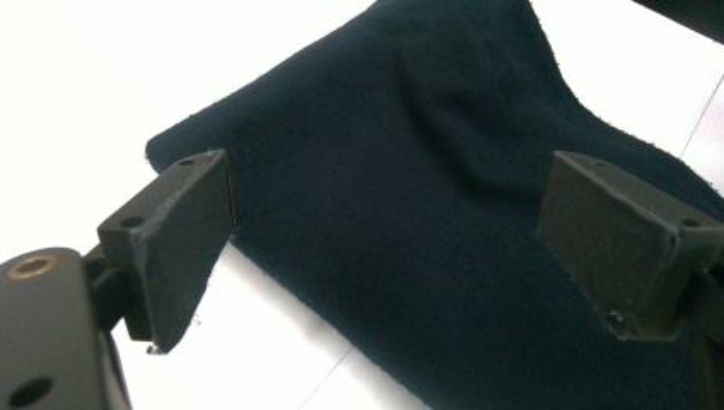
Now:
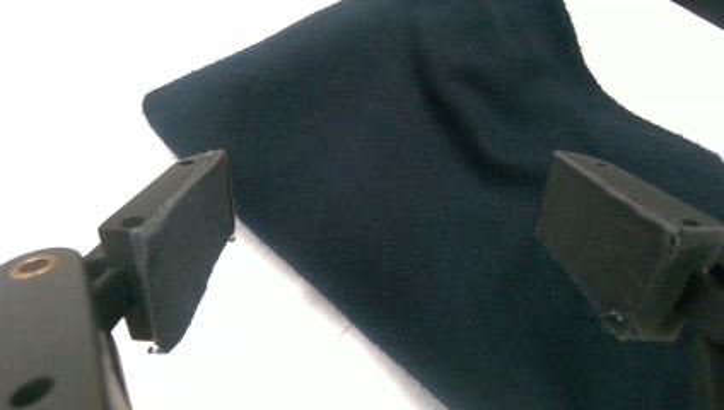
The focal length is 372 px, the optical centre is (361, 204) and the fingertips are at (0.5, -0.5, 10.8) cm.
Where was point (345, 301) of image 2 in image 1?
[346, 325]
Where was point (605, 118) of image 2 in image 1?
[584, 132]
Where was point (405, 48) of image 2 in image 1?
[392, 76]
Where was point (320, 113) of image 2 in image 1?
[313, 147]
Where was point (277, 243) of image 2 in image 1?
[278, 273]
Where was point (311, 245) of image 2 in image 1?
[310, 274]
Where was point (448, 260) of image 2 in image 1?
[443, 278]
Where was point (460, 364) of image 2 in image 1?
[459, 378]
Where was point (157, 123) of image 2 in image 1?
[160, 167]
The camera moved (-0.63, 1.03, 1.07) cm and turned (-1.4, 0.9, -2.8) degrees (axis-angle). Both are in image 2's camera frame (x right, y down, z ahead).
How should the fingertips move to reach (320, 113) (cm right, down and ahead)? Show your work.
Match in image 1: (313, 147)
Lens distortion: small
Corrected for the turn = (313, 147) rotated by (1.4, -0.9, 2.8) degrees = (310, 135)
Parallax in y = 135 − 113 = 22 px
Pixels from centre = 135 − 204 = -69 px
Depth = (focal length × move down − pixels from centre × move ahead) / parallax = (372 × 1.03 − (-69) × 1.07) / 22 = (383.16 − (-73.83)) / 22 = 456.99 / 22 = 20.8 cm
Right of the camera = (x − centre x) × depth / focal length = (320 − 361) × 20.8 / 372 = -2.3 cm
Down from the camera = (y − centre y) × depth / focal length = (113 − 204) × 20.8 / 372 = -5.1 cm
From the fingertips = (right, down, depth) − fingertips = (-2.3, -5.1, 20.8) − (0.5, -0.5, 10.8) = (-2.8, -4.6, 10.0) cm
Between the fingers? no
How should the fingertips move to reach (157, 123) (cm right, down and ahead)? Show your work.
Match in image 1: (160, 167)
Lens distortion: small
Corrected for the turn = (160, 167) rotated by (1.4, -0.9, 2.8) degrees = (154, 147)
Parallax in y = 147 − 123 = 24 px
Pixels from centre = 147 − 204 = -57 px
Depth = (focal length × move down − pixels from centre × move ahead) / parallax = (372 × 1.03 − (-57) × 1.07) / 24 = (383.16 − (-60.99)) / 24 = 444.15 / 24 = 18.5 cm
Right of the camera = (x − centre x) × depth / focal length = (157 − 361) × 18.5 / 372 = -10.1 cm
Down from the camera = (y − centre y) × depth / focal length = (123 − 204) × 18.5 / 372 = -4.0 cm
From the fingertips = (right, down, depth) − fingertips = (-10.1, -4.0, 18.5) − (0.5, -0.5, 10.8) = (-10.6, -3.5, 7.7) cm
Between the fingers? no
